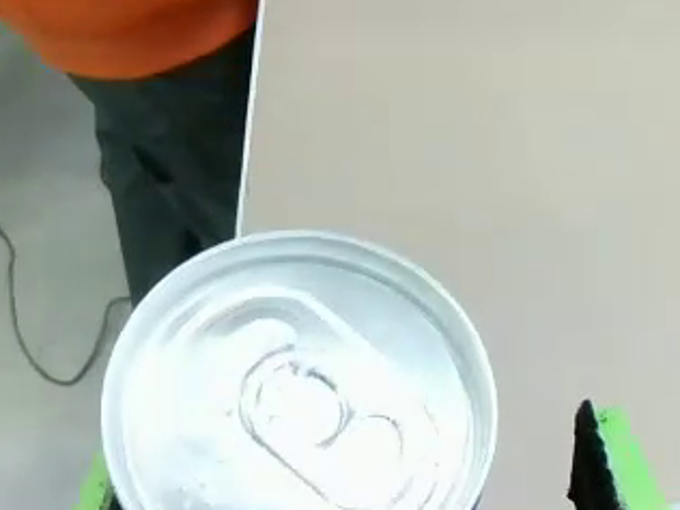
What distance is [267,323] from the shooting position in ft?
0.387

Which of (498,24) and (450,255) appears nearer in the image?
(450,255)

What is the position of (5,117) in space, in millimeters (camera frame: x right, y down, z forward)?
(-671, -275, 1452)

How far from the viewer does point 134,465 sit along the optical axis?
0.350 ft

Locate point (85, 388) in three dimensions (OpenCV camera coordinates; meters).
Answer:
(-0.391, 0.206, 1.145)

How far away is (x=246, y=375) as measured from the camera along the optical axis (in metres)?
0.114

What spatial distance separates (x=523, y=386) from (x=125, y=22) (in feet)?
1.204

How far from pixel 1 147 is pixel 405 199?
1.334 metres

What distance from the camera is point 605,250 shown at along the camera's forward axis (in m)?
0.268

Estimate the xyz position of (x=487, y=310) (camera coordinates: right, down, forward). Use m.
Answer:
(0.048, 0.018, 0.252)

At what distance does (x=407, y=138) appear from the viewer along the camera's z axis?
11.46 inches

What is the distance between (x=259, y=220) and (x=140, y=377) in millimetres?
156

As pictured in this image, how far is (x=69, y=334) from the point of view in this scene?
1.196 m

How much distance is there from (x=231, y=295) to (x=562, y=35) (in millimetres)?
263

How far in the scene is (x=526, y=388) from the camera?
238mm

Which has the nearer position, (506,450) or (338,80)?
(506,450)

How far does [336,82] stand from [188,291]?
201 mm

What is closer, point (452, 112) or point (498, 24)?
point (452, 112)

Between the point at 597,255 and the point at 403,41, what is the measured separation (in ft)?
0.406

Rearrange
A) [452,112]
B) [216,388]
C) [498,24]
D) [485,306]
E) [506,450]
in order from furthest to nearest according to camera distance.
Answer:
[498,24] > [452,112] > [485,306] > [506,450] > [216,388]

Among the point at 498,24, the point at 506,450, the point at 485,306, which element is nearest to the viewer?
the point at 506,450

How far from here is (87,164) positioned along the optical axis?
1391 mm

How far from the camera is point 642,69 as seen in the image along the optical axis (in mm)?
323
